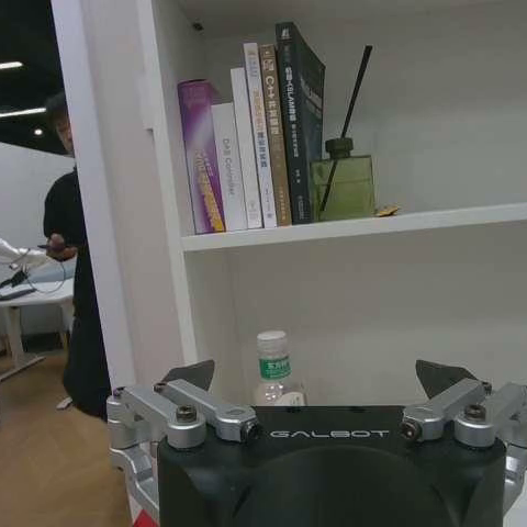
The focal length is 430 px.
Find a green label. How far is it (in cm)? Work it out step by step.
Position in the image: (273, 368)
Opposite edges: (261, 370), (289, 367)
Apparent size = √((289 − 261)² + (370 − 367)²) = 28 px
Actual size ≈ 3.8 cm
Depth = focal length × actual size / apparent size = 430 × 3.8 / 28 = 58.4 cm
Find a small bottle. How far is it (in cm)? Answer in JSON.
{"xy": [276, 390], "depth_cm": 57.2}
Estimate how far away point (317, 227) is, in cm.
52.5
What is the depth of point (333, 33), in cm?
71.9
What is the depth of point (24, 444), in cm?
239.1
